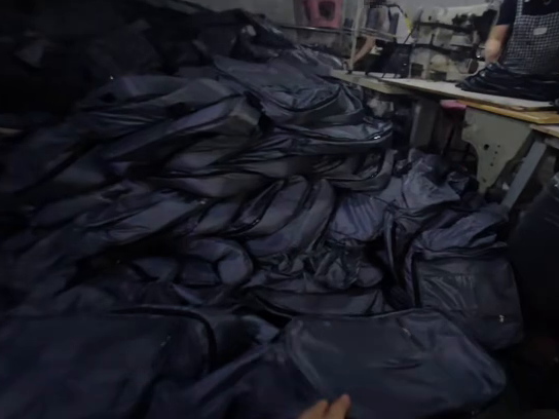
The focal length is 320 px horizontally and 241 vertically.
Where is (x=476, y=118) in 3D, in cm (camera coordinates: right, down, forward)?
(71.7, -46.6, 110.3)

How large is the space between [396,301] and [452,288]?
0.207m

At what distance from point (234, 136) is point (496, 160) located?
0.908 metres

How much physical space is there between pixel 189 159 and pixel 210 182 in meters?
0.112

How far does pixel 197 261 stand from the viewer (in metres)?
1.155

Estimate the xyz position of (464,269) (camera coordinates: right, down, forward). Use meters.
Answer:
(0.573, 0.250, 0.907)

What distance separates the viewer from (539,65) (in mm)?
1279

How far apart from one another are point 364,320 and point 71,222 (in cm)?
108.3

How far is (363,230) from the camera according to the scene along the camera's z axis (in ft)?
3.562

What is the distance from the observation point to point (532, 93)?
3.514 ft

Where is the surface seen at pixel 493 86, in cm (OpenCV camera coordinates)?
(79.8, -63.9, 112.3)

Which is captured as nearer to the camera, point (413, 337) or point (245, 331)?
point (413, 337)

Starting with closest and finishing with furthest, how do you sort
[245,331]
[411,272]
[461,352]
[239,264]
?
[461,352] < [245,331] < [411,272] < [239,264]

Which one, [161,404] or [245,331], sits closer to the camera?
[161,404]

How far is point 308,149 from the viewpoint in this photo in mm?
1136

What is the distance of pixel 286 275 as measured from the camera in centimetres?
103.1

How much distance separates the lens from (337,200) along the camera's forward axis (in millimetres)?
1189

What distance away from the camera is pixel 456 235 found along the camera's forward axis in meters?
0.936

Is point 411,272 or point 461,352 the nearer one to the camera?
point 461,352

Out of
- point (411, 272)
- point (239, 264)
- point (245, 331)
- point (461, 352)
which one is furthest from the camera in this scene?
point (239, 264)

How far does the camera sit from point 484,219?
960 millimetres

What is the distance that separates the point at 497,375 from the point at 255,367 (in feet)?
1.670

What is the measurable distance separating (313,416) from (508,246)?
868 millimetres
